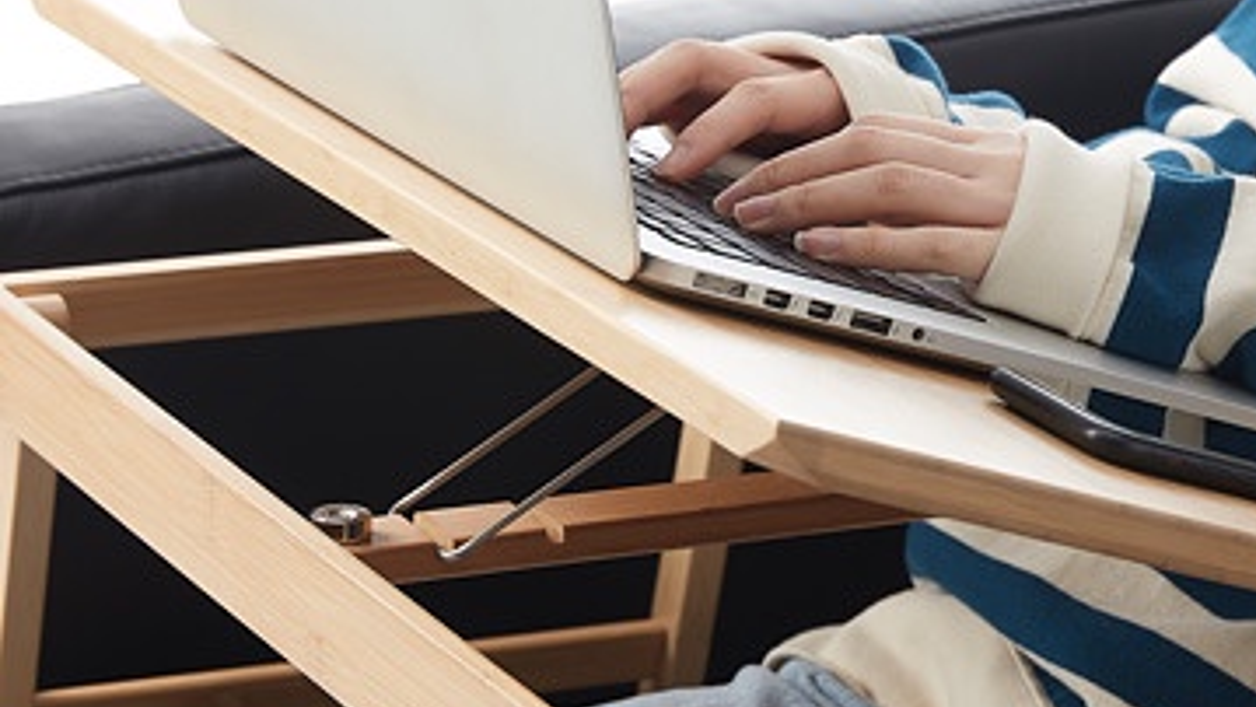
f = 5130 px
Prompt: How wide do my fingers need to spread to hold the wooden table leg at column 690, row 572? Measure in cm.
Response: 3 cm

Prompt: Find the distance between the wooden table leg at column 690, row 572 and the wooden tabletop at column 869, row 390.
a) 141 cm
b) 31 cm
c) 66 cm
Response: c)

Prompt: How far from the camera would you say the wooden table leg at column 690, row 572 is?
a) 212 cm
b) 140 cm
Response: a)

